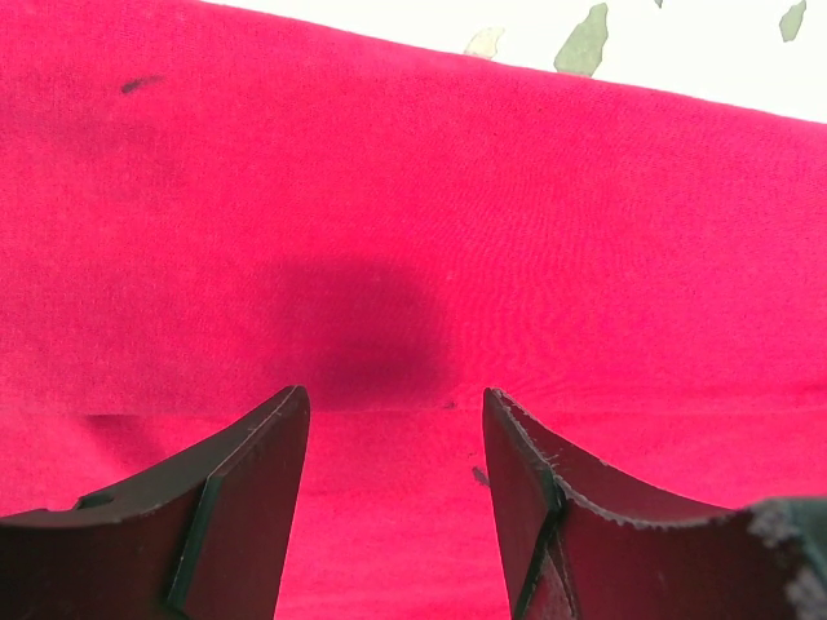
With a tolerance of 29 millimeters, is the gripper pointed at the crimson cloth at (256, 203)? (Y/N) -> N
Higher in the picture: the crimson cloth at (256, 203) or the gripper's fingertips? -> the crimson cloth at (256, 203)
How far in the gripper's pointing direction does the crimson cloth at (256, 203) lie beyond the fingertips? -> 4.5 centimeters
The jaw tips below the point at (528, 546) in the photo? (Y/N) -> N
